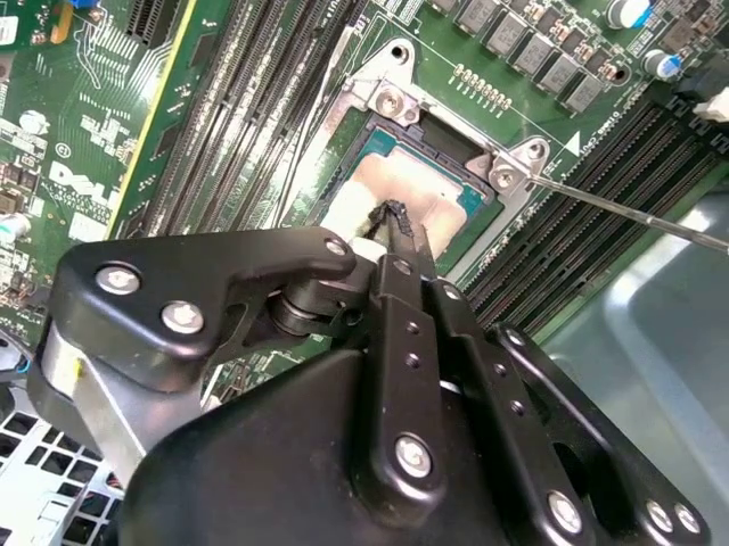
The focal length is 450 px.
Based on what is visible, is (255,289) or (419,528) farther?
(255,289)

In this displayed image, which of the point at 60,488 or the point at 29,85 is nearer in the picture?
the point at 29,85

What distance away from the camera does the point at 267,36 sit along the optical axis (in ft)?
0.442

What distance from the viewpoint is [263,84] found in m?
0.142

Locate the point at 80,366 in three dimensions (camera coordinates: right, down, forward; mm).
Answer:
(-45, 16, 72)

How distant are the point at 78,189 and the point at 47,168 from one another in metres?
0.012

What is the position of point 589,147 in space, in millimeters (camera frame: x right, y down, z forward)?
(77, -42, 152)

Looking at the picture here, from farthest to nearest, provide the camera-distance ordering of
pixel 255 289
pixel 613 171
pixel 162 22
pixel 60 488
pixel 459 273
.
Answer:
pixel 60 488 → pixel 459 273 → pixel 613 171 → pixel 162 22 → pixel 255 289

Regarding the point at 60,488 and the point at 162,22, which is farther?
the point at 60,488

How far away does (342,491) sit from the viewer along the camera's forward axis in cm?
6.2

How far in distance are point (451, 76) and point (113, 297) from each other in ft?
0.388

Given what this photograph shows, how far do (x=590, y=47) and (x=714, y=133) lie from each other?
0.046 meters

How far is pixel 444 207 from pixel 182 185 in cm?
9.3

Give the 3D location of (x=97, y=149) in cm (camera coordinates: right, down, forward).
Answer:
(-9.3, -4.2, 15.7)

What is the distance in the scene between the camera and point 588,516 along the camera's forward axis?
0.070 m

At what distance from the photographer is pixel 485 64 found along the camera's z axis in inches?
5.49

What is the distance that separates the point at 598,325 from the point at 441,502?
13.9 centimetres

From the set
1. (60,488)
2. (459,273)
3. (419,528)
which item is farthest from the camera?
(60,488)

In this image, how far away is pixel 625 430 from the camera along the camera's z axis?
14.9 centimetres

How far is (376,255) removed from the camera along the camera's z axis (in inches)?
5.70

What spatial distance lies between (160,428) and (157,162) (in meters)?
0.103

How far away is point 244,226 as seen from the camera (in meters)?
0.169

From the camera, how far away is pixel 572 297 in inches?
7.20
